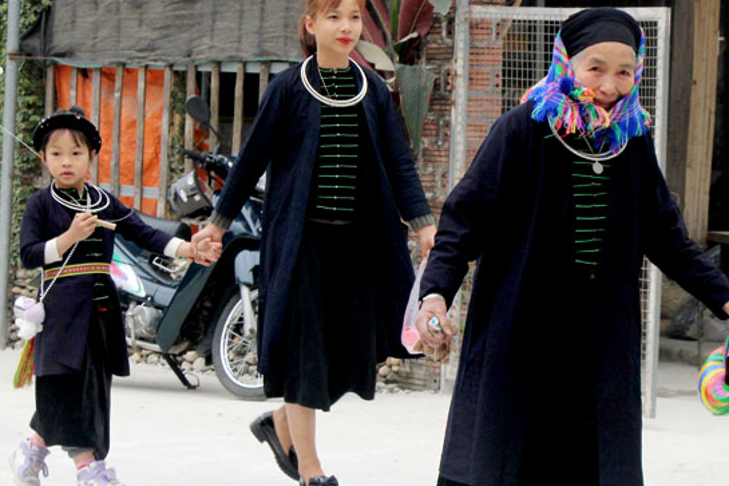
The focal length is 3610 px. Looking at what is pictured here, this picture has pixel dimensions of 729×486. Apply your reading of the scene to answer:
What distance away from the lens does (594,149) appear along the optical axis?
9993 mm

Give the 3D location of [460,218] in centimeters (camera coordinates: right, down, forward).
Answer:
(27, -7, 1002)

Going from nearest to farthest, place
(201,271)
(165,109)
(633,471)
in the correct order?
1. (633,471)
2. (201,271)
3. (165,109)

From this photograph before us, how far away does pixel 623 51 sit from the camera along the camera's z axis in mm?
9810

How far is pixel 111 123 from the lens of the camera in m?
24.6

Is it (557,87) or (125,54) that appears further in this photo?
(125,54)

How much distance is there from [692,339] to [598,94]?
1517cm

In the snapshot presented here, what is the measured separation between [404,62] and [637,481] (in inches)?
420

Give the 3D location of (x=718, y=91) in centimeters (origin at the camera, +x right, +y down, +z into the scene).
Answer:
(300, -128, 3048)

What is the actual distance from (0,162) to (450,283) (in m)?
16.1

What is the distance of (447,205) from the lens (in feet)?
32.7

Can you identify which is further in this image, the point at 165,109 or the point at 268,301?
the point at 165,109

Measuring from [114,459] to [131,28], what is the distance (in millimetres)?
8319

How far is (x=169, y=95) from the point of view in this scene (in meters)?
23.6

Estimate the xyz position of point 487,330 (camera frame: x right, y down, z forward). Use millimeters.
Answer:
(343, 243, 10058)

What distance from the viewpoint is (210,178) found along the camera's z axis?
21375 millimetres

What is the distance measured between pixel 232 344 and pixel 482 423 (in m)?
10.6

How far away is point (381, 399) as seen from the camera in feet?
66.8

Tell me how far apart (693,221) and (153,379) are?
5.40 meters

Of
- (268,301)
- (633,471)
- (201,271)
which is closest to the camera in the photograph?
(633,471)

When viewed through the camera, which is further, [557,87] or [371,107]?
[371,107]

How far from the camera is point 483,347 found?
1004 centimetres

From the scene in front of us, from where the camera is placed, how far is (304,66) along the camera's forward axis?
13516mm
